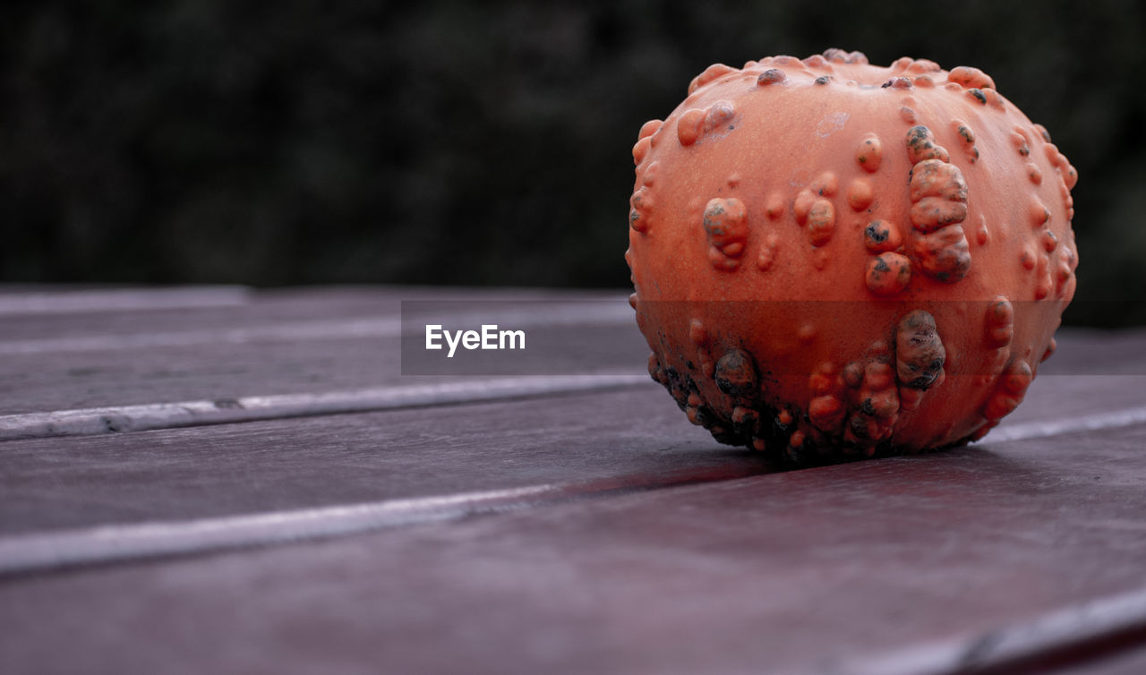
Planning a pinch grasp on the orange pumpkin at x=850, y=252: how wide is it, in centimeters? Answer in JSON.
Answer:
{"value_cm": 13.0}
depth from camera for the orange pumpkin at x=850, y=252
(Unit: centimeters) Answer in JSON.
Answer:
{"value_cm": 50.3}
